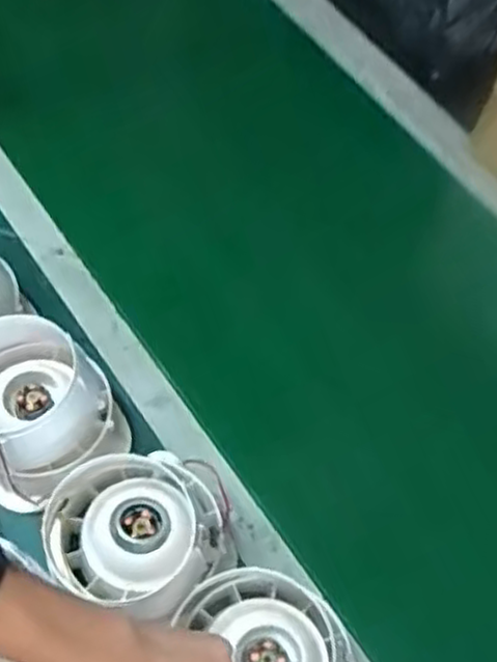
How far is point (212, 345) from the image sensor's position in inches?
44.45

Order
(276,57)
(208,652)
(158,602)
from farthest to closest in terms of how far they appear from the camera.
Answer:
(276,57)
(158,602)
(208,652)

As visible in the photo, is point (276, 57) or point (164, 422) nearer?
point (164, 422)

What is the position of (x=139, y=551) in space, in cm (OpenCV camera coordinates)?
(-8.3, 16.9, 57.3)

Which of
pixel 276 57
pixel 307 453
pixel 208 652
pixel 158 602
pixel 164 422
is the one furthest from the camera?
pixel 307 453

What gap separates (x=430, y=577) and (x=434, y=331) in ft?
1.230

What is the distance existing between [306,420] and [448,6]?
0.565 m

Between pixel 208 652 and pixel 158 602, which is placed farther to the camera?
pixel 158 602

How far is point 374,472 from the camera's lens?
1.179 meters

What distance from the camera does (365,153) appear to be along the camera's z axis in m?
1.041

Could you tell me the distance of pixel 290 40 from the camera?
1005 mm

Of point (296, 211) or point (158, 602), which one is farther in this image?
point (296, 211)

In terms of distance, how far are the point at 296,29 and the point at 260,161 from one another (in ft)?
0.501

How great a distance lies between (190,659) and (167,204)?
29.11 inches

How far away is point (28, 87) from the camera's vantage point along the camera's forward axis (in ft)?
4.174

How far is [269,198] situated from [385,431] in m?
0.377

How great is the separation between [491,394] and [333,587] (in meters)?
0.370

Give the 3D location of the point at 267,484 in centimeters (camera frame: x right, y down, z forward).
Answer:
(2.9, 24.0, 119.6)

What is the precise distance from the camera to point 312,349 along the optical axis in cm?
114.8

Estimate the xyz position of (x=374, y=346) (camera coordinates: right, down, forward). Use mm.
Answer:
(175, 27, 1134)

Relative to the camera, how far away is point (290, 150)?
1053 mm

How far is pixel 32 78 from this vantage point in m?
1.272

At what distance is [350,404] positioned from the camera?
116.5cm
